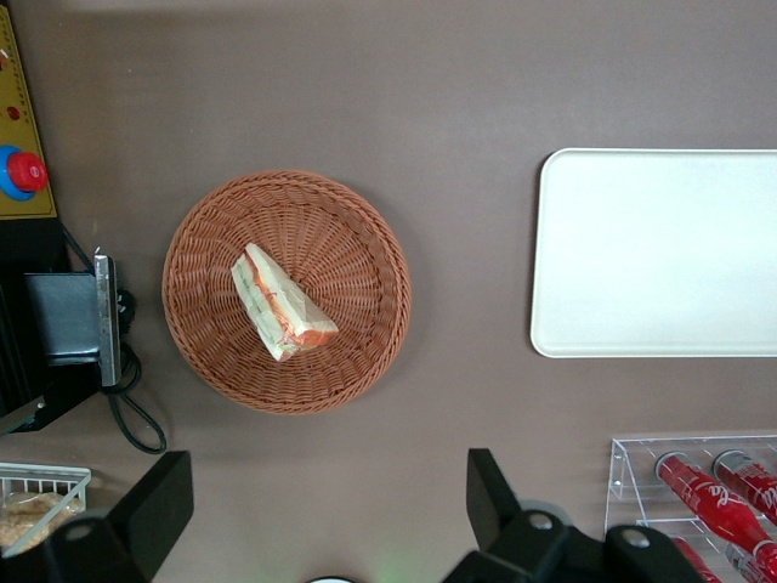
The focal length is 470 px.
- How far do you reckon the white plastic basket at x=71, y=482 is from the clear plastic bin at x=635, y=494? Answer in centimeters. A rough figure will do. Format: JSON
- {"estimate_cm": 79}
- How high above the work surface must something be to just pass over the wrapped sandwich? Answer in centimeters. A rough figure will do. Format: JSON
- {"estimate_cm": 12}
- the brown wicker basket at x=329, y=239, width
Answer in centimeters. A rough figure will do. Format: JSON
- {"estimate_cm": 29}
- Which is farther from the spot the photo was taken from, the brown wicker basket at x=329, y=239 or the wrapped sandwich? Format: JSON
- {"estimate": "brown wicker basket"}
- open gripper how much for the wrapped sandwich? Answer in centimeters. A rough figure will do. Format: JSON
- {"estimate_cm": 7}
